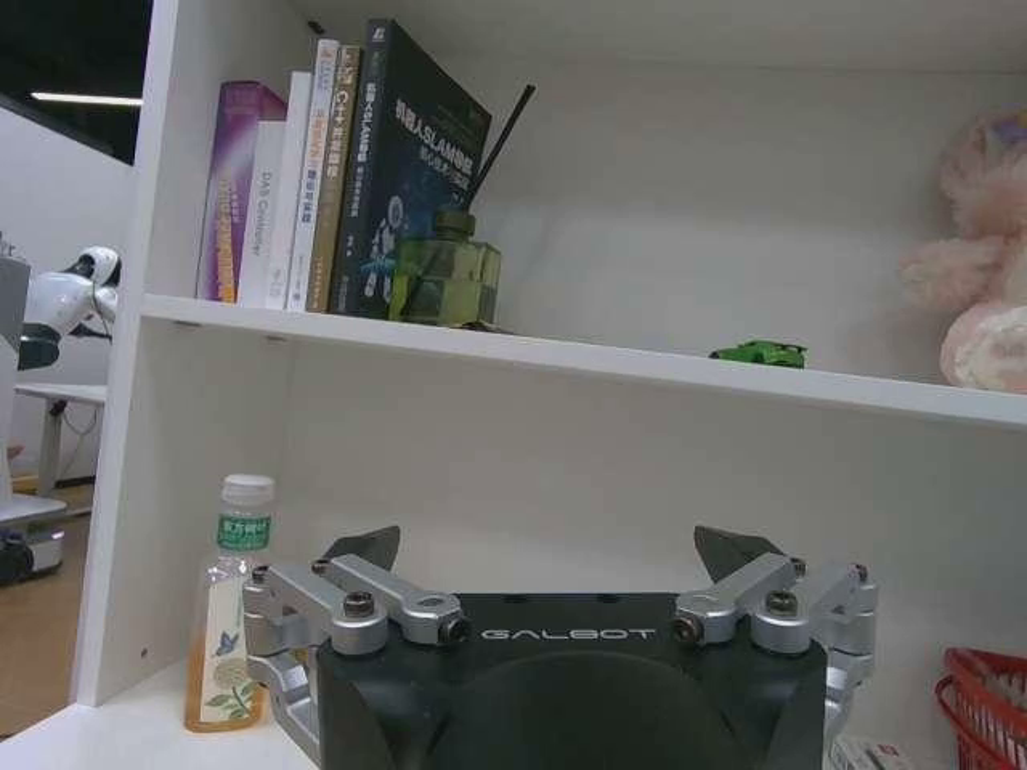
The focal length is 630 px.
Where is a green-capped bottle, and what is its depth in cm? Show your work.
Pixel: (230, 623)
Endpoints: (221, 730), (238, 474)
Size in the image = sqrt((238 - 221)^2 + (730 - 474)^2) = 257 px
True size: about 20.6 cm
Depth = focal length * true size / size in the image = 630 * 20.6 / 257 = 50.5 cm
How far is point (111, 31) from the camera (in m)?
5.402
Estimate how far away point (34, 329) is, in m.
2.522
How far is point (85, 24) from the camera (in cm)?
531.4
